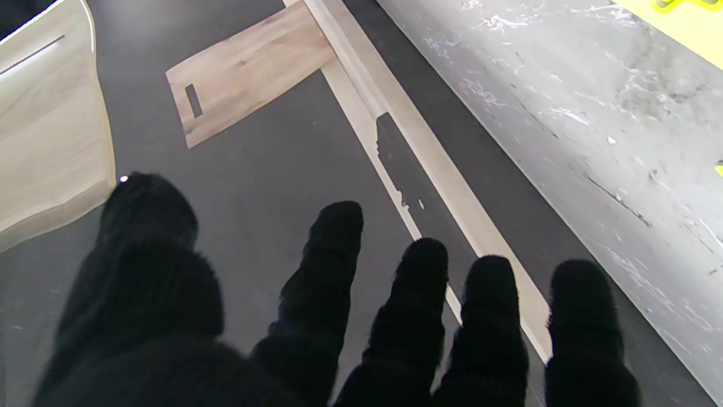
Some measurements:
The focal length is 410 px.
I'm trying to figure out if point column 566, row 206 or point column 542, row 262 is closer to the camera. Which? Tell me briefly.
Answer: That's point column 566, row 206.
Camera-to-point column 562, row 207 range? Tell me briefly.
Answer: 15.9 in.
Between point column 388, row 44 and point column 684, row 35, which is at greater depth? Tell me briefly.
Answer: Point column 388, row 44 lies farther out.
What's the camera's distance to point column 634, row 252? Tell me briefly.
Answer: That's 13.1 in.
